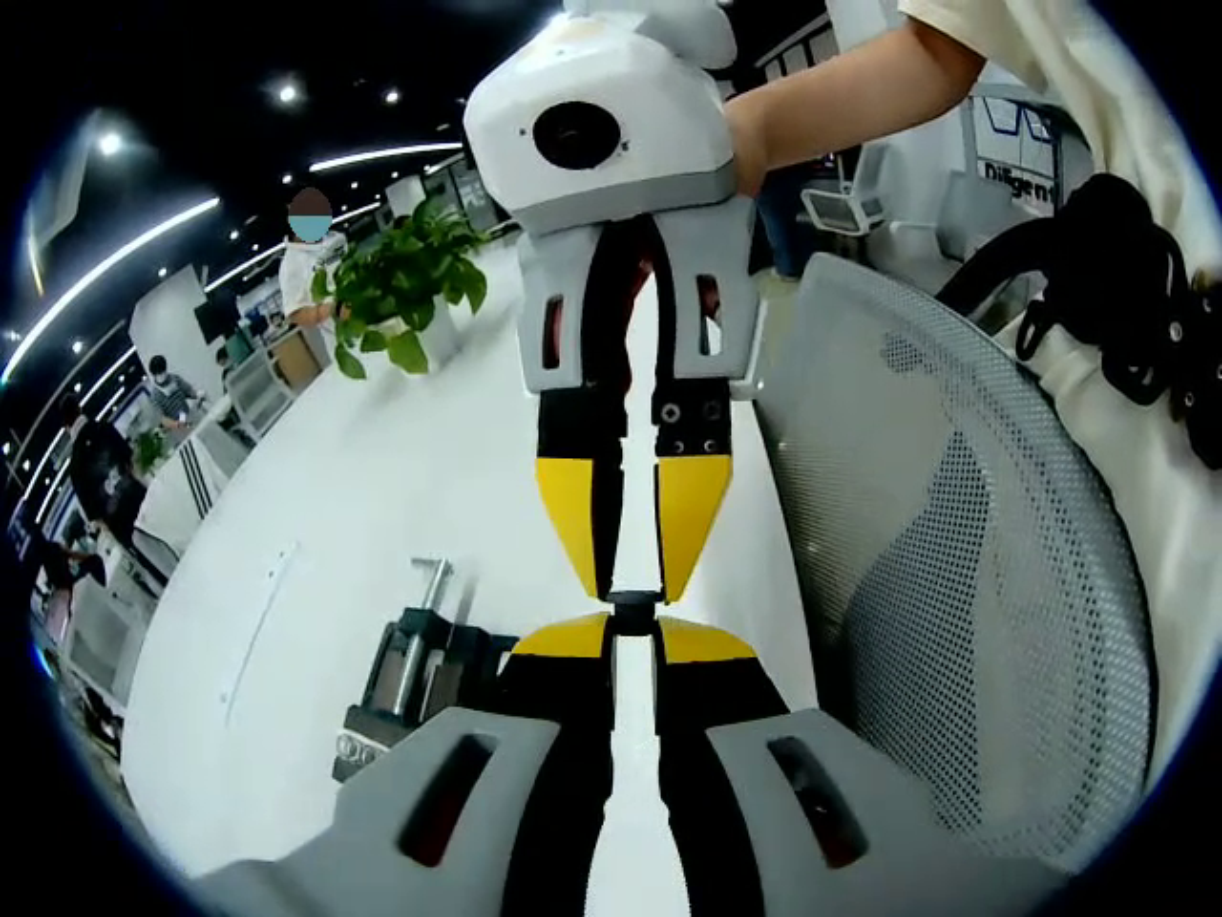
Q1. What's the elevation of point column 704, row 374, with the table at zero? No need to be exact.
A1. 182 millimeters

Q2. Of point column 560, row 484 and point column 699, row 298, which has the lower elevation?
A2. Point column 560, row 484

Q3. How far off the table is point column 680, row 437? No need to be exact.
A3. 169 millimeters

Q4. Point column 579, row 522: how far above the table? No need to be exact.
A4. 151 millimeters

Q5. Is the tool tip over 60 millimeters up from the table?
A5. Yes

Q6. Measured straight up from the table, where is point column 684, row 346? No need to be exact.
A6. 189 millimeters

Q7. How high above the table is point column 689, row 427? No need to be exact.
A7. 171 millimeters

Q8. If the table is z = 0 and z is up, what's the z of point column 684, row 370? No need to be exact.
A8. 183 millimeters

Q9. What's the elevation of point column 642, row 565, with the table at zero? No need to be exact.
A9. 0 millimeters

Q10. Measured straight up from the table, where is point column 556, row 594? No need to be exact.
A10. 0 millimeters

